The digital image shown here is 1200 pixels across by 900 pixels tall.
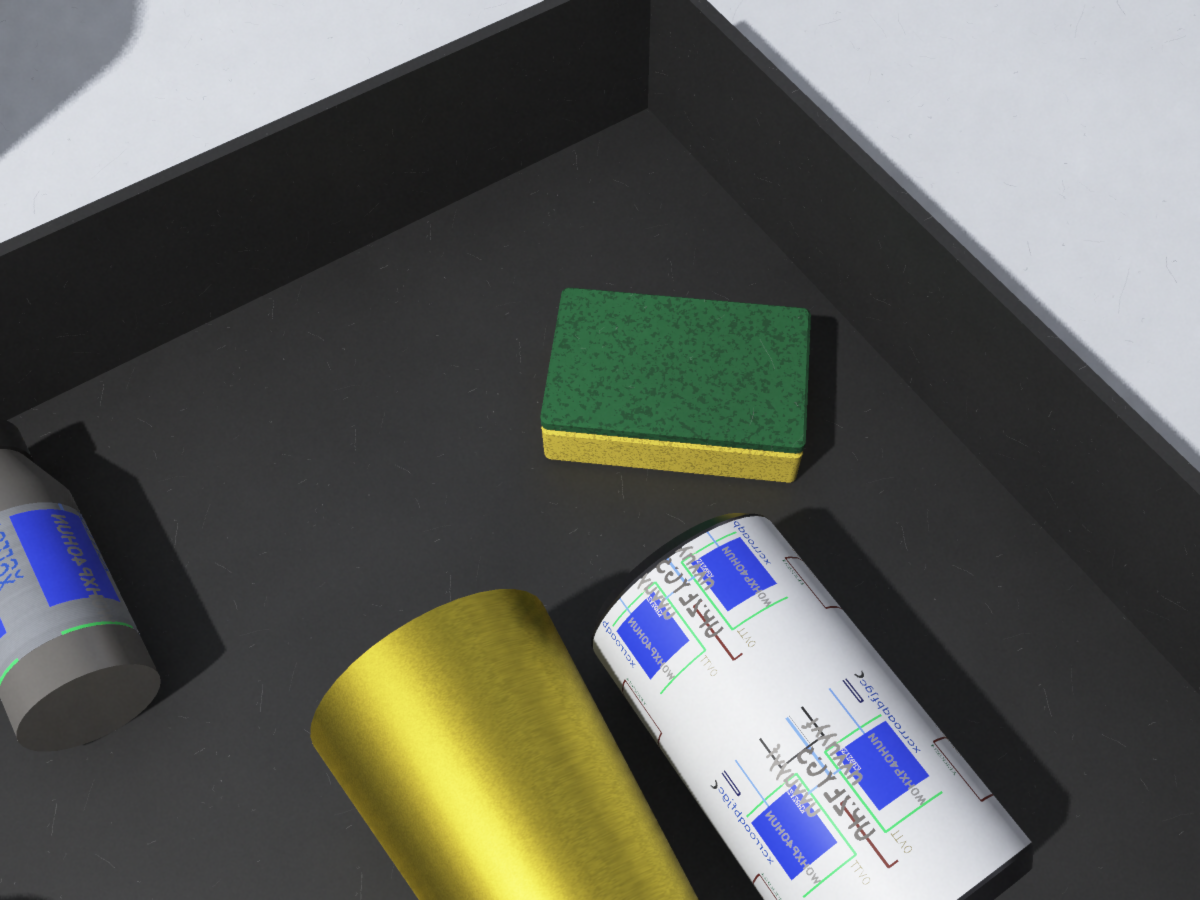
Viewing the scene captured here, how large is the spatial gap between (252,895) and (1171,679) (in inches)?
11.43

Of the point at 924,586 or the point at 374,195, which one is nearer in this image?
the point at 924,586

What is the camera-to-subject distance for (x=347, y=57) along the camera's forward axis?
532 mm

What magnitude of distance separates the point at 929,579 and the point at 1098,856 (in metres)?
0.10

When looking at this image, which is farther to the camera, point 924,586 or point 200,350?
point 200,350

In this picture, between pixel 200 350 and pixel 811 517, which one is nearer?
pixel 811 517

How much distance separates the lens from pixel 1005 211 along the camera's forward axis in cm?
48.2

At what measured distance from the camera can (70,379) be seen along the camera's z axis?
1.436 feet

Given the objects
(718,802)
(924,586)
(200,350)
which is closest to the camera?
(718,802)

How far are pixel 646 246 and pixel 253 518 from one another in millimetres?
182

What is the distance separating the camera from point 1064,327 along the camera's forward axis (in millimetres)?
453

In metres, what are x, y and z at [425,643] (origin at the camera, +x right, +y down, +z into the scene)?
(-0.045, 0.050, 0.310)

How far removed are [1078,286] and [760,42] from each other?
0.585 feet

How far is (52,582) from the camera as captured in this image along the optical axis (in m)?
0.36

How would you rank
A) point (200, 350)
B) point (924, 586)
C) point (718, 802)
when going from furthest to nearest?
point (200, 350), point (924, 586), point (718, 802)

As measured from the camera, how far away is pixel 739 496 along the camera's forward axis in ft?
1.36

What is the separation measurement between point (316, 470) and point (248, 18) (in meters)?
0.24

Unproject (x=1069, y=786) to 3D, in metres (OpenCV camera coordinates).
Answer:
(0.142, 0.102, 0.363)

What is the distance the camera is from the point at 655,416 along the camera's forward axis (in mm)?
400

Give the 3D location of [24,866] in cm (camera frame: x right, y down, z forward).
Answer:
(-17.1, 12.4, 35.6)

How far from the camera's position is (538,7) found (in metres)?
0.44

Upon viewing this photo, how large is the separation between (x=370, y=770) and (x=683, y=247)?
248mm

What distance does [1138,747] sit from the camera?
1.211ft
